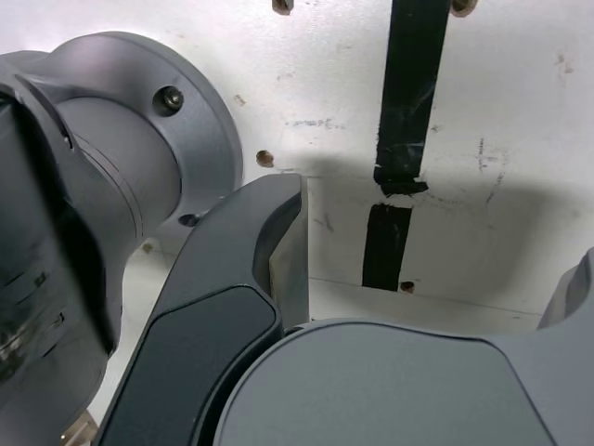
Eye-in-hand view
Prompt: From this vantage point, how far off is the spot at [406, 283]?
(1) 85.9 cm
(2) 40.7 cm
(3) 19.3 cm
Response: 3

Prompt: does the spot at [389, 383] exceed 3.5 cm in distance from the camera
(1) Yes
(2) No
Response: 1

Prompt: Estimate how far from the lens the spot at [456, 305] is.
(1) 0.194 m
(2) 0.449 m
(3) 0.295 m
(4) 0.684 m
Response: 1

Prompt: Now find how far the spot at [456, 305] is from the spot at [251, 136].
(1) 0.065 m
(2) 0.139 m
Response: 2

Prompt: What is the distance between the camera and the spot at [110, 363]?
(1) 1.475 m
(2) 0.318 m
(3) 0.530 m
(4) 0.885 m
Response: 2

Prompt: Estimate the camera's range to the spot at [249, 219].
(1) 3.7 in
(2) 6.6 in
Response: 1

